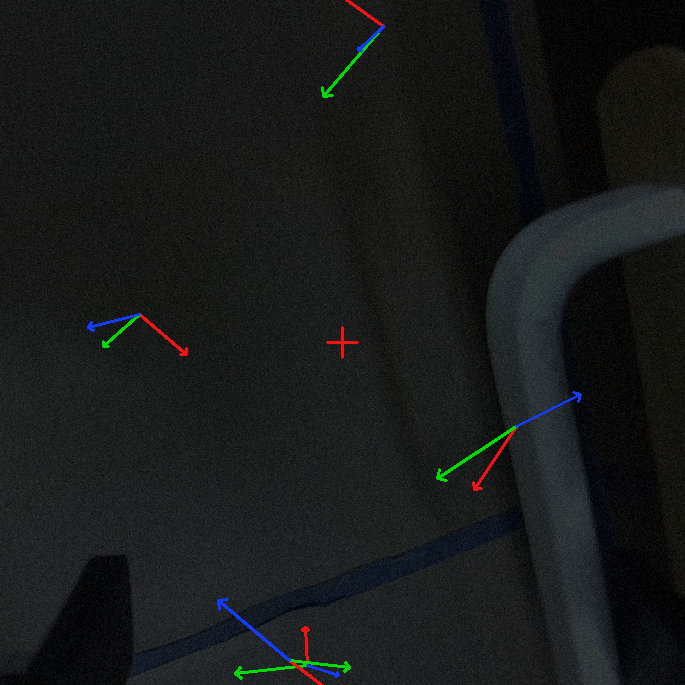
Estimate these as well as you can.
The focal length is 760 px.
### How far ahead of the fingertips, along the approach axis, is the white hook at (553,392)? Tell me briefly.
Roughly 0.4 in ahead of the tips.

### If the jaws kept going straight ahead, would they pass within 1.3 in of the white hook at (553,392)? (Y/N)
N

